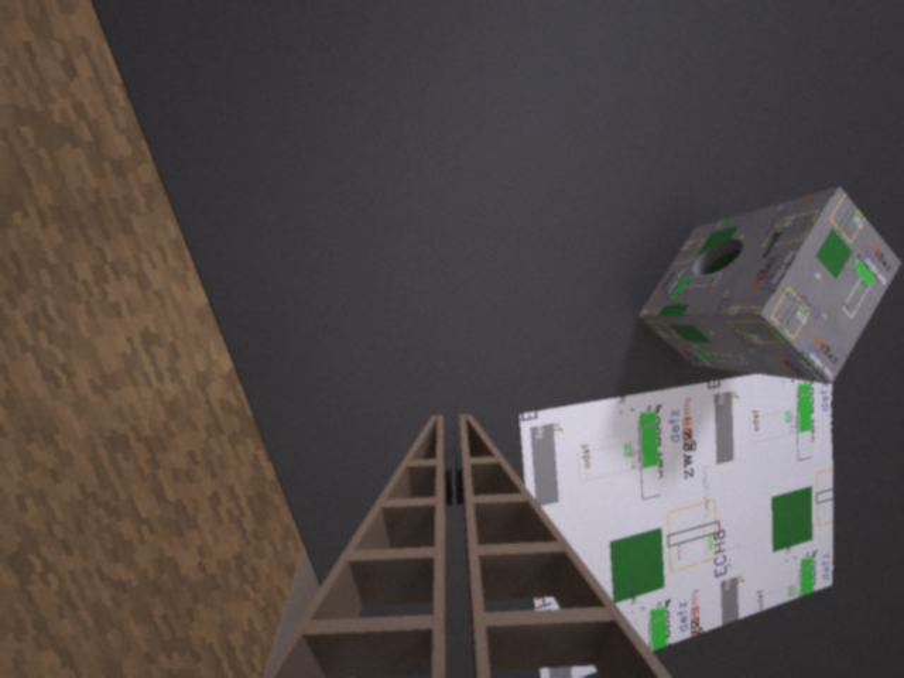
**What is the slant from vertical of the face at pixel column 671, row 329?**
0 deg.

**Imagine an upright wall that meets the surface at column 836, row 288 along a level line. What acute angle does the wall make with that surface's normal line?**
0 deg.

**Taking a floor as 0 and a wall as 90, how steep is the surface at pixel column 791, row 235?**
90 deg.

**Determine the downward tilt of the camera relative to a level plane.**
77 deg.

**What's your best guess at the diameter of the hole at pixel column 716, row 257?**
2.9 cm.

